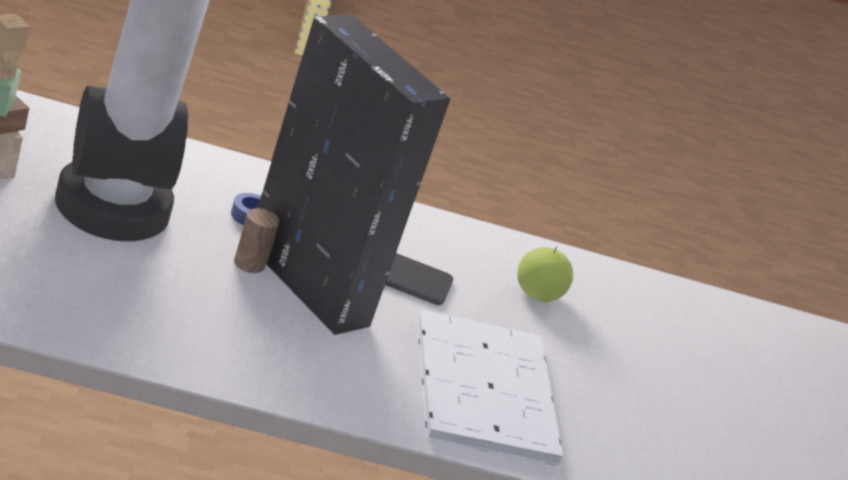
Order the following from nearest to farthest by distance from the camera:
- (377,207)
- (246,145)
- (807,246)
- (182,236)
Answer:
(377,207), (182,236), (246,145), (807,246)

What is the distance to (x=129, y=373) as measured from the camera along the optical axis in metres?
1.835

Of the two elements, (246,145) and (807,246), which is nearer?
(246,145)

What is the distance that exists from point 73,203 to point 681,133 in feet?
8.996

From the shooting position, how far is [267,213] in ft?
6.716

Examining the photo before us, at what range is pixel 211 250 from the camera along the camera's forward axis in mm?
2072

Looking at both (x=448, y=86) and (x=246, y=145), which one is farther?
(x=448, y=86)

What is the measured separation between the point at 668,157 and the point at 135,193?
254.4 cm

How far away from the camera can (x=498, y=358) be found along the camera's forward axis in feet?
6.678

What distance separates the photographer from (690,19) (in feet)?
17.087

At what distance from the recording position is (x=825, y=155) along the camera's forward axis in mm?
4681

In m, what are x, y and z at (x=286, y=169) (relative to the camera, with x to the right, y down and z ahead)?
(-0.159, -0.082, 2.023)

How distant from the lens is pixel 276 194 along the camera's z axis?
204.4 centimetres

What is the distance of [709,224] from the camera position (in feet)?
13.615

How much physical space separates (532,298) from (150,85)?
22.21 inches

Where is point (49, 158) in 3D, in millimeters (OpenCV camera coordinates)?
(-458, -100, 2133)

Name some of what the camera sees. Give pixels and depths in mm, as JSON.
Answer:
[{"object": "book", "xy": [487, 388], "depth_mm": 1979}, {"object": "cylinder", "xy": [256, 240], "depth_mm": 2031}]

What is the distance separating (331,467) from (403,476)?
130mm
